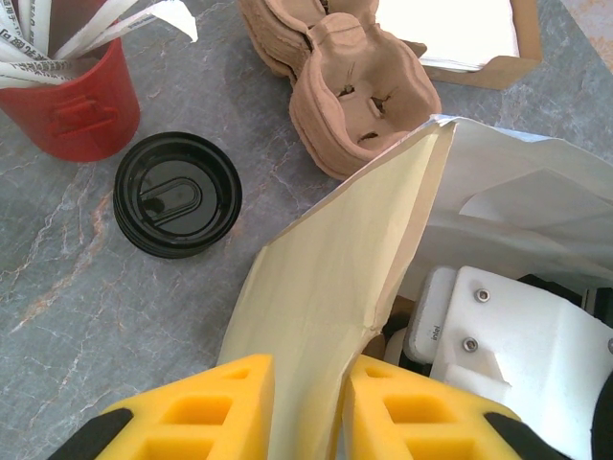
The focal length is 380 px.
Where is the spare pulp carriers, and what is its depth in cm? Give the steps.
Location: (358, 95)
Edges: (292, 89), (395, 36)
Apparent size = √((395 - 292)² + (89 - 36)²) = 116 px
Physical size ≈ 9.5 cm
Distance from the camera = focal length × physical size / apparent size = 380 × 9.5 / 116 = 31.1 cm
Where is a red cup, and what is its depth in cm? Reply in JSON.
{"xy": [78, 116], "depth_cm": 24.0}
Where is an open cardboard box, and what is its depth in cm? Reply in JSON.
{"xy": [498, 62], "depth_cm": 40.1}
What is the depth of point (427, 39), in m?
0.396
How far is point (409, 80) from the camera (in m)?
0.309
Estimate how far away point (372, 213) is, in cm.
9.8
